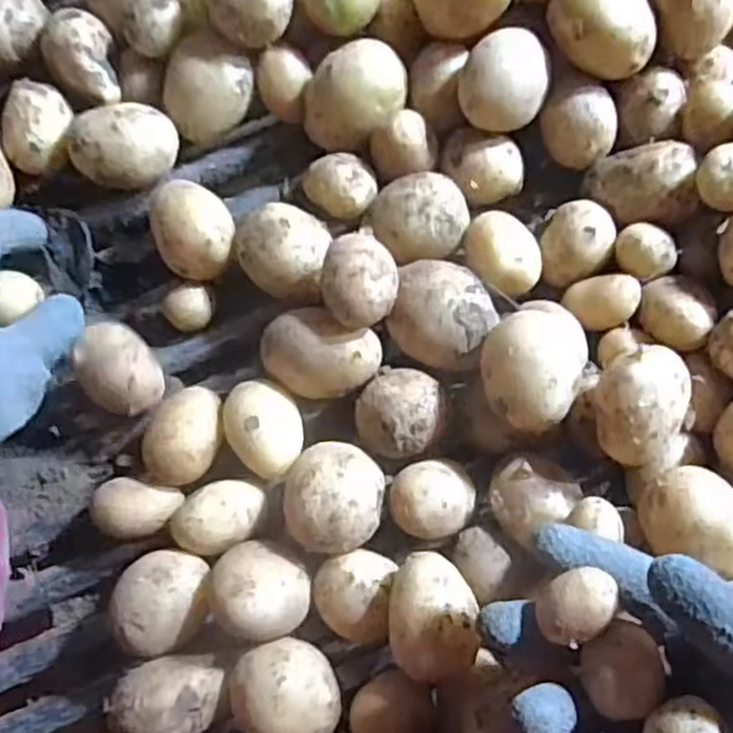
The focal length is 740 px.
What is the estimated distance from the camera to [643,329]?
37.9cm

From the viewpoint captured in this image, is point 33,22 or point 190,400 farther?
point 33,22

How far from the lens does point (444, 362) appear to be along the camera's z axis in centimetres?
37.9

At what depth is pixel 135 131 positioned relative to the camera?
0.42 m

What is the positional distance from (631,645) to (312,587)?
15.7 centimetres

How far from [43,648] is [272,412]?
0.570ft

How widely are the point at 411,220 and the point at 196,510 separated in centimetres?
18.2

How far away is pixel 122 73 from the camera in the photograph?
453 millimetres

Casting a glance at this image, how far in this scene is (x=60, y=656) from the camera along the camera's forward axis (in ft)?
1.26

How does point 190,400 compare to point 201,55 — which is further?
point 201,55

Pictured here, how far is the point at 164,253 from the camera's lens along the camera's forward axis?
411 millimetres

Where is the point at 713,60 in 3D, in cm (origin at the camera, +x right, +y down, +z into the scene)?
(18.9, -15.9, 41.5)

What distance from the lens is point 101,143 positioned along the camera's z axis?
0.42m

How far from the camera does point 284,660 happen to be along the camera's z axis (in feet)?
1.09

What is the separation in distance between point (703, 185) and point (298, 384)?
0.736ft

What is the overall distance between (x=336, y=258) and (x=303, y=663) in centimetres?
19.3

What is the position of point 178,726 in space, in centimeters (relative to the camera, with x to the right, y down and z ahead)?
(-8.7, 17.0, 33.1)

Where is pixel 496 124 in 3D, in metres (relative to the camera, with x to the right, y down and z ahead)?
(0.070, -0.119, 0.404)

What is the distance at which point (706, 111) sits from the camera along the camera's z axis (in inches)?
15.47

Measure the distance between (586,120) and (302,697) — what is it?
1.056 feet
